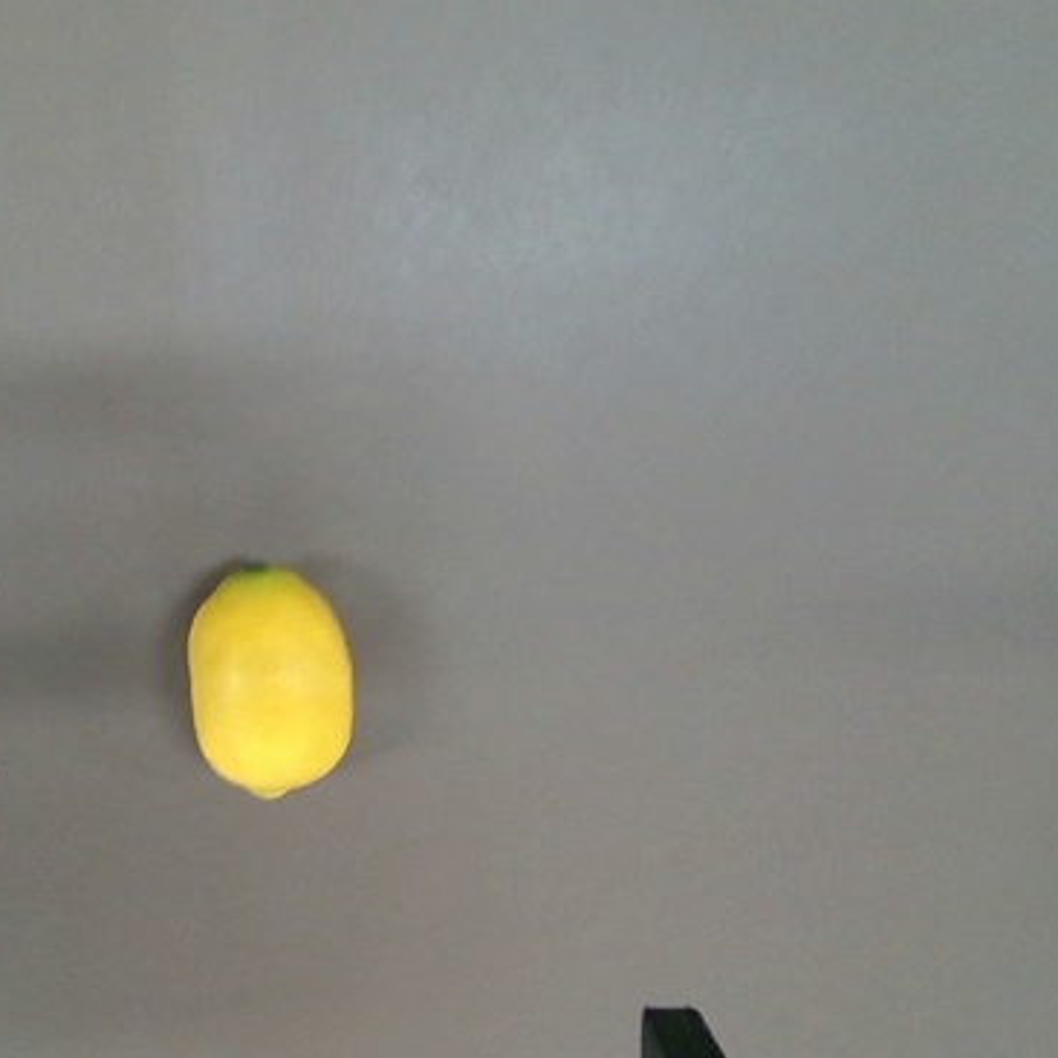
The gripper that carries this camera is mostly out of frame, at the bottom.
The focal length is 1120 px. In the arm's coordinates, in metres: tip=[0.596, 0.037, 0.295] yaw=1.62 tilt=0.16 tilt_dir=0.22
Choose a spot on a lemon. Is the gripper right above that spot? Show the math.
Lemon: pixel (267, 646)
Where the gripper would land: (331, 575)
Gap right in the image ≈ -0.023 m
Gap up in the image ≈ -0.013 m
Image right, in the arm's axes = (cos(yaw), sin(yaw)) = (cos(1.62), sin(1.62)) = (-0.049, 0.999)
Image up, in the arm's axes = (-sin(yaw), cos(yaw)) = (-0.999, -0.049)
Move = gap right · image right + gap up · image up = -0.023 · (-0.049, 0.999) + (-0.013) · (-0.999, -0.049) = (0.014, -0.022) m
Target = tip + move = (0.596, 0.037) + (0.014, -0.022) = (0.610, 0.015) m
Distance to move = √(0.014² + (-0.022)²) = 0.026 m
Lined up (within 0.02 m)? 0.026 ≥ 0.02, so no
